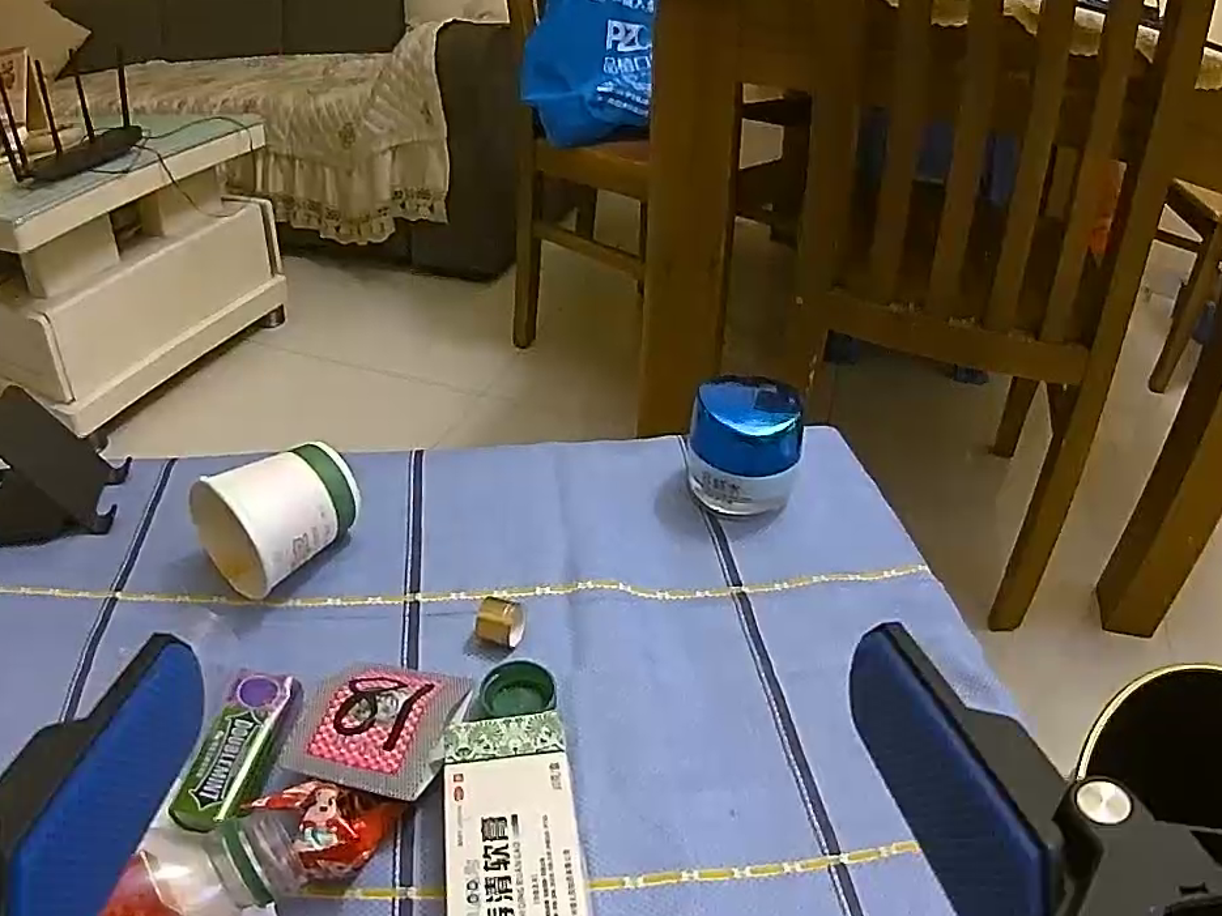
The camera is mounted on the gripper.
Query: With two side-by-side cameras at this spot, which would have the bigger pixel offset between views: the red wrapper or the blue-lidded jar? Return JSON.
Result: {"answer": "the red wrapper"}
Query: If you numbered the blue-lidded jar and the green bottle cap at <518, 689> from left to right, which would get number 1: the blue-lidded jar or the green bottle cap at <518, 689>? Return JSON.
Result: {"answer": "the green bottle cap"}
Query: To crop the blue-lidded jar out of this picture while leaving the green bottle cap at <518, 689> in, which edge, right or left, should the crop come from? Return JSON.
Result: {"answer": "right"}
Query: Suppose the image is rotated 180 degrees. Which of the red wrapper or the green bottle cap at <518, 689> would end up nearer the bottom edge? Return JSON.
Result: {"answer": "the green bottle cap"}
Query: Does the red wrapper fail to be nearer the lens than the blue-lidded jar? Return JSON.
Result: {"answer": "no"}
